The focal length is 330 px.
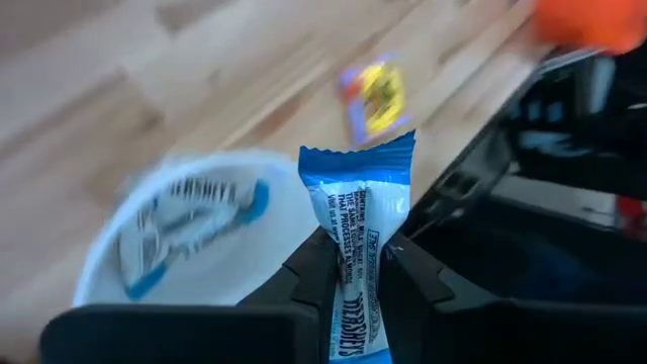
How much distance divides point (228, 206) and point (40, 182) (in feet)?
0.414

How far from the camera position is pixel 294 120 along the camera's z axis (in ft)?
1.000

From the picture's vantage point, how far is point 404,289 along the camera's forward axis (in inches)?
2.81

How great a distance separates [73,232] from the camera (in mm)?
221

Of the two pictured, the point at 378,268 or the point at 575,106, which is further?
the point at 575,106

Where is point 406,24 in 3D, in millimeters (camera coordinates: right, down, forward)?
(90, -177, 361)

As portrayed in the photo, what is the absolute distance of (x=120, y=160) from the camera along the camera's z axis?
22.8cm

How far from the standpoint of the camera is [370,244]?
8.3cm

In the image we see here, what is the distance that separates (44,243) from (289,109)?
0.205 m

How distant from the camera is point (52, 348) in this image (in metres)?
0.035

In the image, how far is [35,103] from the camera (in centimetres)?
19.5

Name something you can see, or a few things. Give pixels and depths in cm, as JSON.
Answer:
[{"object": "blue candy", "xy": [359, 240], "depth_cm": 8.2}]

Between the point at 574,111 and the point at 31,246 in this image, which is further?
the point at 574,111

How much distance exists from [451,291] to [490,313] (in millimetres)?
21

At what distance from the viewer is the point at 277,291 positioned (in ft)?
0.205

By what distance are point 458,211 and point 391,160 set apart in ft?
1.274

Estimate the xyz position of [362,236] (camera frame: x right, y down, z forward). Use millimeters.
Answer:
(9, 13, 82)

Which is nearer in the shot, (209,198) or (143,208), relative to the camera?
(143,208)
